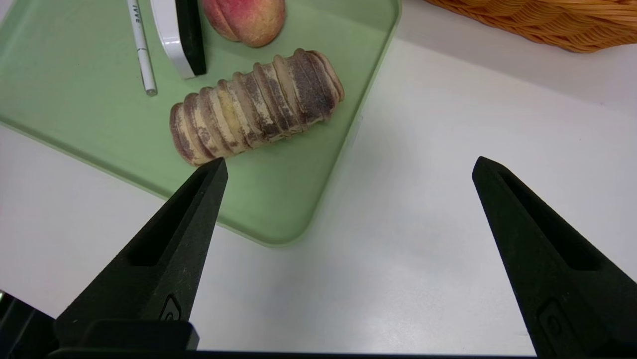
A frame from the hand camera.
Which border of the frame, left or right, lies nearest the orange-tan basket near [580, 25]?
right
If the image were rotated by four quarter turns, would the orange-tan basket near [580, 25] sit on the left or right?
right
